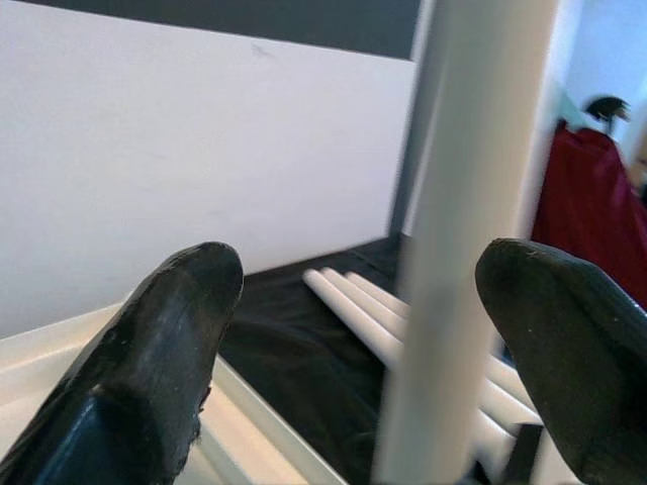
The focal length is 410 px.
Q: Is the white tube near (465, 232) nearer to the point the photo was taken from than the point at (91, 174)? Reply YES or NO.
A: YES.
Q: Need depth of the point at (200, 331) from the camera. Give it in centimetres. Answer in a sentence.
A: The point at (200, 331) is at a depth of 7.6 centimetres.
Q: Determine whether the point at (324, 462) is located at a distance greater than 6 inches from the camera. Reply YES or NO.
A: YES.
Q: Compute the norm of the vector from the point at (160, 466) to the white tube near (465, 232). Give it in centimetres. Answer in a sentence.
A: In the real scene, the point at (160, 466) and the white tube near (465, 232) are separated by 8.4 centimetres, point to point.
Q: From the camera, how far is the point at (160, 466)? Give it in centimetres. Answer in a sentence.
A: The point at (160, 466) appears at a camera distance of 6.3 centimetres.
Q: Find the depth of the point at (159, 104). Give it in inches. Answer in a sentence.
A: In this image, the depth of the point at (159, 104) is roughly 20.6 inches.
